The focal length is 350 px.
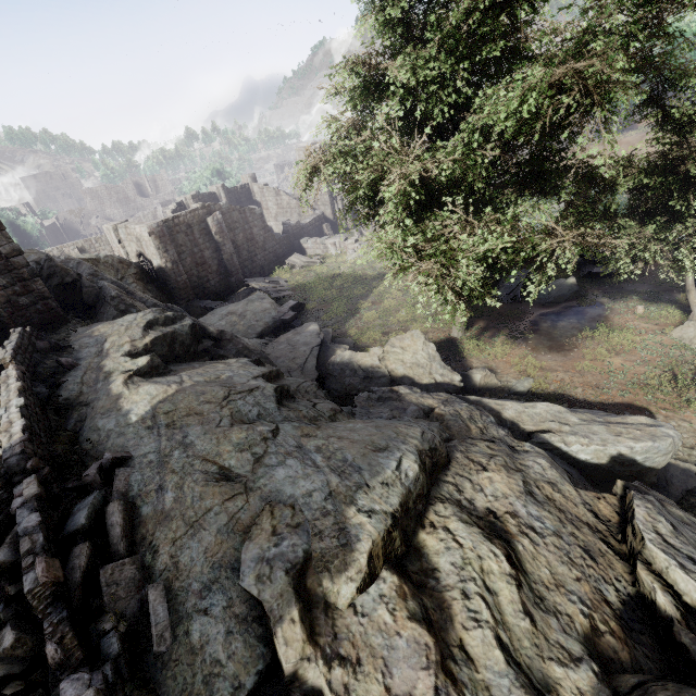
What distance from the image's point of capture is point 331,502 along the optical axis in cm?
416

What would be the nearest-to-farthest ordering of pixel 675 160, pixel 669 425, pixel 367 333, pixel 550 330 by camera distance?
pixel 669 425
pixel 675 160
pixel 550 330
pixel 367 333

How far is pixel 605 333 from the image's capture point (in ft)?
45.1

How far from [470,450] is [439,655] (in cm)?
348

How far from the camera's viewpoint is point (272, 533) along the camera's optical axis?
12.4 ft

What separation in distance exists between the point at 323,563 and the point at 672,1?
12.4m

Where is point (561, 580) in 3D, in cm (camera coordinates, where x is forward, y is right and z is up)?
(411, 252, -274)

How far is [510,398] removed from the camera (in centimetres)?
1242

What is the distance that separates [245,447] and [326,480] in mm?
1458

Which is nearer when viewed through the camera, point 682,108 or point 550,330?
point 682,108

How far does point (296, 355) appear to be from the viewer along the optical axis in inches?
596

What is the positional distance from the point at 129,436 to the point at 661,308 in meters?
19.5

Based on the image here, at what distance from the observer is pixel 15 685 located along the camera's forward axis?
114 inches

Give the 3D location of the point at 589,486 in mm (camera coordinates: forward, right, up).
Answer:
(6816, 4740, -2716)

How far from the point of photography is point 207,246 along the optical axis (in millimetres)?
28094

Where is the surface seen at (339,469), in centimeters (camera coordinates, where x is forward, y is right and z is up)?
(459, -11, -160)

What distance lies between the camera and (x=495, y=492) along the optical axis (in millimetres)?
5258

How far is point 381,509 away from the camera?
4.06m

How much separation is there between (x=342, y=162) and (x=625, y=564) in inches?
449

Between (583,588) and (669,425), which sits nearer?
(583,588)

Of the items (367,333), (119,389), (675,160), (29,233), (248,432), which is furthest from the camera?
(29,233)

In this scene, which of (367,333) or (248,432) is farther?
(367,333)

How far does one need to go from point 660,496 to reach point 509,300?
14.0 m
